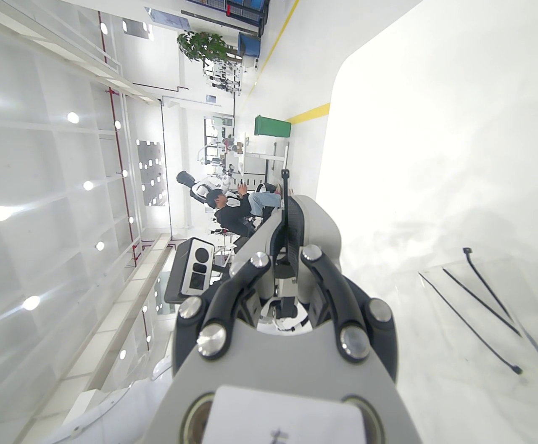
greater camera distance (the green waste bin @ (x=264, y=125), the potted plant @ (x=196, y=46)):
The potted plant.
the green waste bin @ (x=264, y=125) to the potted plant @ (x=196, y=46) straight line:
336.1 cm.
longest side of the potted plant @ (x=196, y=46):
99.6 cm.
